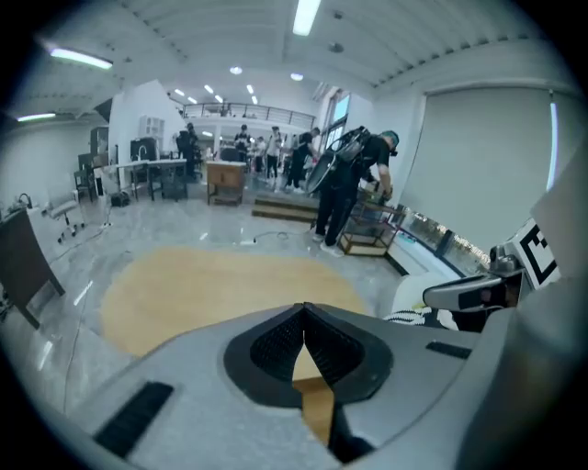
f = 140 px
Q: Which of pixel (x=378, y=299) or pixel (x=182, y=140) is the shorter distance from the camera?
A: pixel (x=378, y=299)
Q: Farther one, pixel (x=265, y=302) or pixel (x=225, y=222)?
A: pixel (x=225, y=222)
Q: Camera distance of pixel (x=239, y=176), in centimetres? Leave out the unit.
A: 212
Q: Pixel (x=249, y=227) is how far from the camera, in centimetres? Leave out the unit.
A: 181
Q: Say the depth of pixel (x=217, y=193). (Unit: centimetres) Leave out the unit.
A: 244
